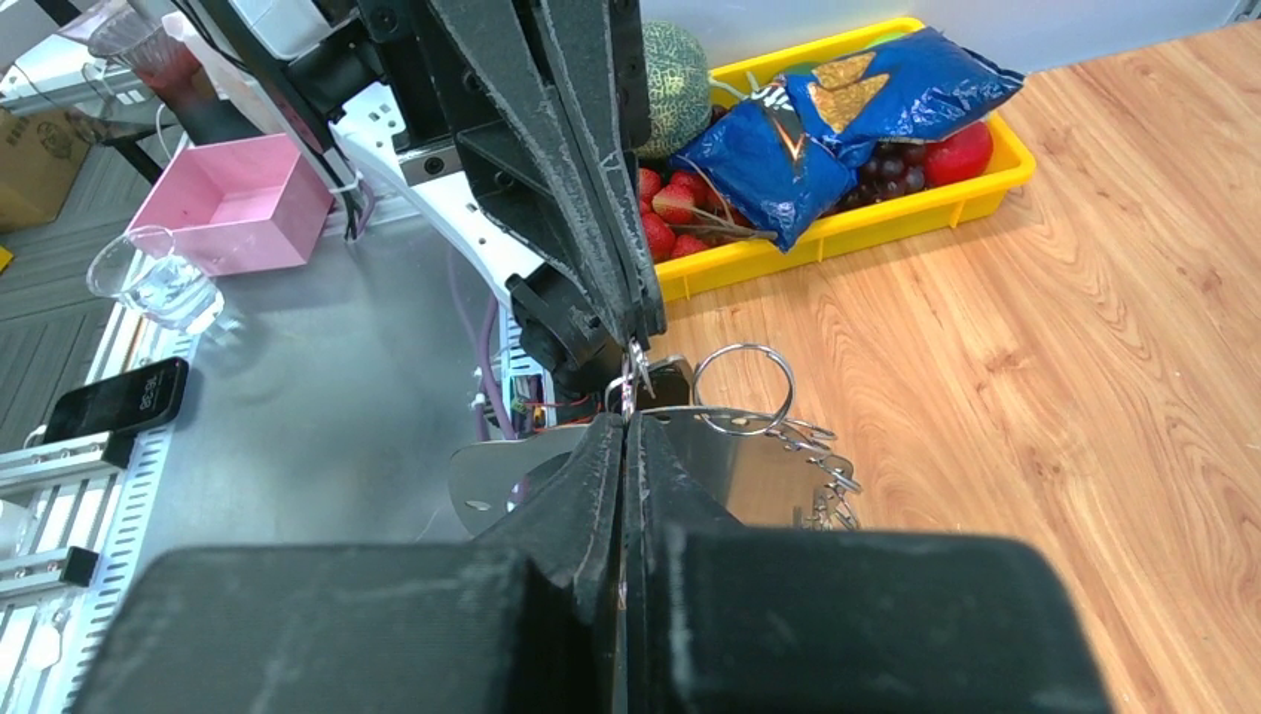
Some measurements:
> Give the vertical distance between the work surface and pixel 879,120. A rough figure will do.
110 mm
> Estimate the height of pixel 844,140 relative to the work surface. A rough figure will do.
96 mm
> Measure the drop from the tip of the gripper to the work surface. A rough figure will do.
348 mm
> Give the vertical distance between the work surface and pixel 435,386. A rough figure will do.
0 mm
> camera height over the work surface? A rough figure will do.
482 mm
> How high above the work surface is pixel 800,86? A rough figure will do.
97 mm
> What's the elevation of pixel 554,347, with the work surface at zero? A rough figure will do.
122 mm
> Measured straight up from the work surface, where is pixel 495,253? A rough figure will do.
162 mm
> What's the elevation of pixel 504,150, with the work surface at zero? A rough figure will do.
372 mm
